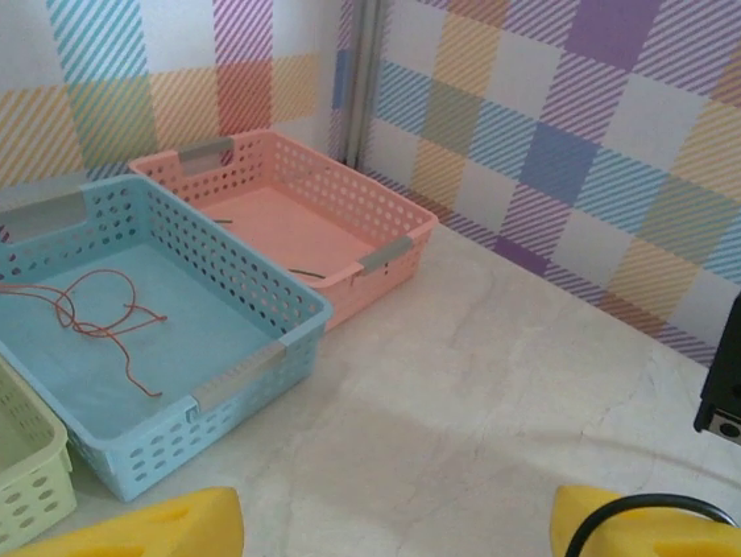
Lateral offset, tool tip to the yellow-green basket at (x=25, y=494)?
21.8 centimetres left.
How much approach distance remains between the fingertips and the yellow-green basket at (x=25, y=494)?
16.0 centimetres.
How should I move, left or right, to get my gripper in line with the blue basket at (x=239, y=335)?
Left.
How far is it, along the gripper's heading, from the fingertips to the blue basket at (x=239, y=335)?
37.5 centimetres.
